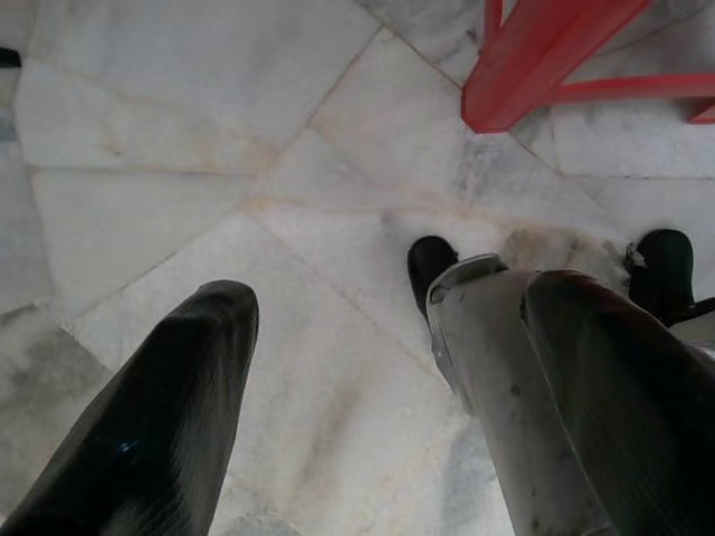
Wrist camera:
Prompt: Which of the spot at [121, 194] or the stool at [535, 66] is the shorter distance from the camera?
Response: The stool at [535, 66], by the look of it.

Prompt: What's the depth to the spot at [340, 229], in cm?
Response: 63.2 cm.

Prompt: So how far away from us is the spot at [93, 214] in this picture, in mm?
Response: Its depth is about 652 mm.

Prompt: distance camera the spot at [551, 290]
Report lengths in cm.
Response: Around 9.2 cm.

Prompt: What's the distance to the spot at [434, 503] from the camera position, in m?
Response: Roughly 0.654 m from the viewpoint.

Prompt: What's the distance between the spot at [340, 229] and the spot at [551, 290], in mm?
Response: Close to 548 mm.

